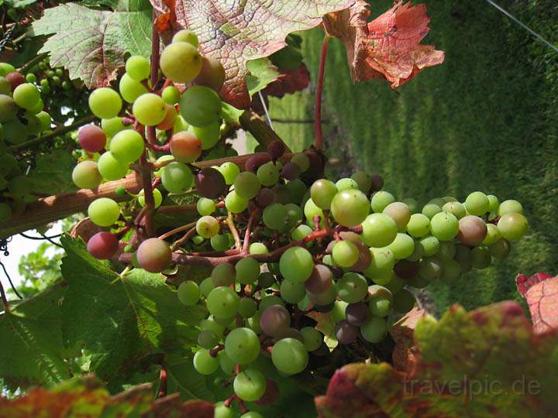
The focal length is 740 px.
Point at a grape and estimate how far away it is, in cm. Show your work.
Pixel: (200, 106)
Edges: (180, 97), (218, 115)
Size in pixels = √((218 − 180)² + (115 − 97)²) = 42 px
True size ≈ 1.4 cm
Distance = focal length × true size ÷ size in pixels = 740 × 1.4 ÷ 42 = 24.7 cm
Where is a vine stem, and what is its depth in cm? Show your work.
Pixel: (318, 94)
Edges: (317, 148), (326, 33)
Size in pixels = √((326 − 317)² + (148 − 33)²) = 115 px
True size ≈ 5.5 cm
Distance = focal length × true size ÷ size in pixels = 740 × 5.5 ÷ 115 = 35.4 cm
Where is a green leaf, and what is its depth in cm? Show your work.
Pixel: (121, 313)
Edges: (62, 274), (186, 345)
Size in pixels = √((186 − 62)² + (345 − 274)²) = 143 px
True size ≈ 5.9 cm
Distance = focal length × true size ÷ size in pixels = 740 × 5.9 ÷ 143 = 30.5 cm
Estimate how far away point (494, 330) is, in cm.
20.3
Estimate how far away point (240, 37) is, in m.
0.289
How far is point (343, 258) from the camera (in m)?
0.248
